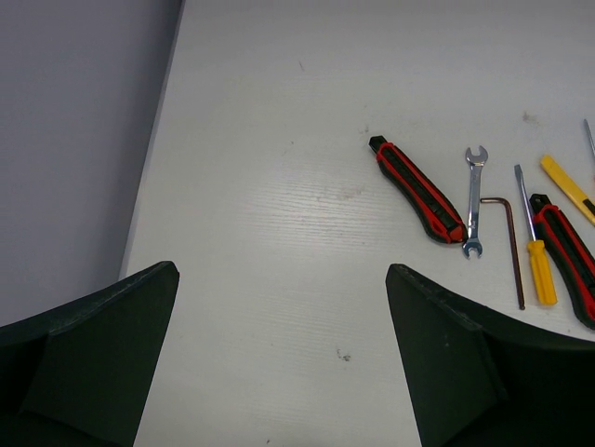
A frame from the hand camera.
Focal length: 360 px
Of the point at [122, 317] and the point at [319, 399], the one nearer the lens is the point at [122, 317].
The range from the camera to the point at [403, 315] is 127 mm.
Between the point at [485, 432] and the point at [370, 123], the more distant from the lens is the point at [370, 123].
